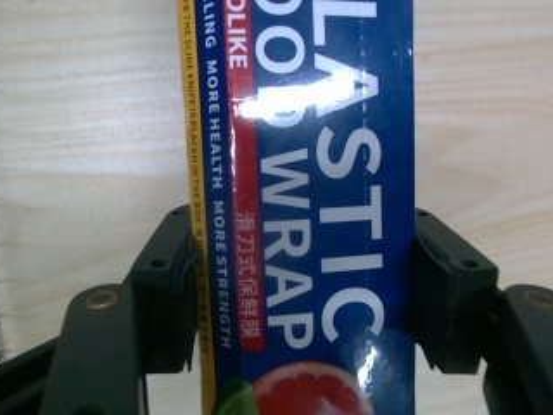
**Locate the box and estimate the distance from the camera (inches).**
(x=308, y=172), 3 inches

